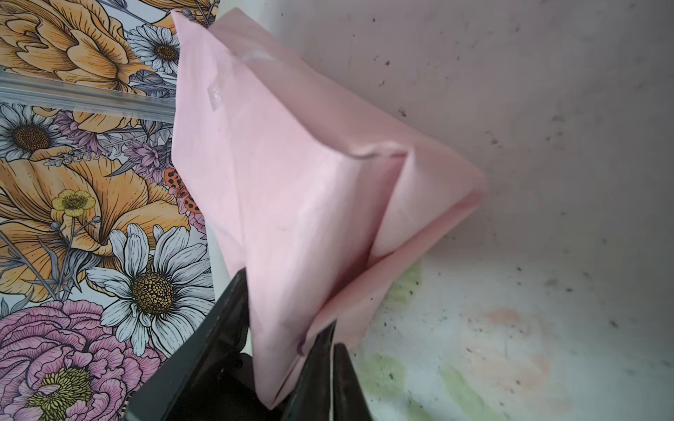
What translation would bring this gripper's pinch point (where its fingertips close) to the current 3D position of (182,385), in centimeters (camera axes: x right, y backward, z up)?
(-6.8, -1.5, -2.0)

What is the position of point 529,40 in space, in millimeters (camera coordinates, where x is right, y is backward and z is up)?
(75, -90, 65)

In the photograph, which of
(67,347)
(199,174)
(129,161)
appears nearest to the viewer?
(199,174)

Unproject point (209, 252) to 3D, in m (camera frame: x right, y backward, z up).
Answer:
(-0.316, -0.616, -0.071)

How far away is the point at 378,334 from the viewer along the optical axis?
0.166 meters

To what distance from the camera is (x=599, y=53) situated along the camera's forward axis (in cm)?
7.7

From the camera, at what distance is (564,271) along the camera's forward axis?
8.8 centimetres

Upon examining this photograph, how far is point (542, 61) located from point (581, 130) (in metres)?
0.028

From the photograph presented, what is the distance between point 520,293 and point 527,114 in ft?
0.224

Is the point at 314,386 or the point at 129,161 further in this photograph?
the point at 129,161

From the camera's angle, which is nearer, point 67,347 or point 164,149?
point 67,347

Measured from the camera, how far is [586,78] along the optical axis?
0.079 m

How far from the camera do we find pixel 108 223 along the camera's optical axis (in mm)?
560

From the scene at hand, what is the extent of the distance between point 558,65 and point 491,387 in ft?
0.423

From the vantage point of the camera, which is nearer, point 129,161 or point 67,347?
point 67,347

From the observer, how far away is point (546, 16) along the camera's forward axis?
0.280ft

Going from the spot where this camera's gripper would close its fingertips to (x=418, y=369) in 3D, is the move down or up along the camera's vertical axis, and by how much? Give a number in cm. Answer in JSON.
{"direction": "down", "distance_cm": 3.2}

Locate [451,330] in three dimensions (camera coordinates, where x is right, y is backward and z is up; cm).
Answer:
(6.4, -12.4, -5.3)

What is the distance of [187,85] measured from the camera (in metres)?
0.159

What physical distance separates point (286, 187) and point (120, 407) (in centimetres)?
77.1

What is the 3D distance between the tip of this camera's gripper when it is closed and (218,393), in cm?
9.0

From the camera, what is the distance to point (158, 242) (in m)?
0.614

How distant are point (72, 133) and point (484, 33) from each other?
0.804m

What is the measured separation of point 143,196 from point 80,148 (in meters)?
0.152

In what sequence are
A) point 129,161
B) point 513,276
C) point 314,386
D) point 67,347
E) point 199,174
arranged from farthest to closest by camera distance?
1. point 129,161
2. point 67,347
3. point 199,174
4. point 513,276
5. point 314,386

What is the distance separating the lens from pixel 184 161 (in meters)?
0.195

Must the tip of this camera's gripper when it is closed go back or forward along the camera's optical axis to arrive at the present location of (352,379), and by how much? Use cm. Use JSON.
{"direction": "back", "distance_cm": 2.1}
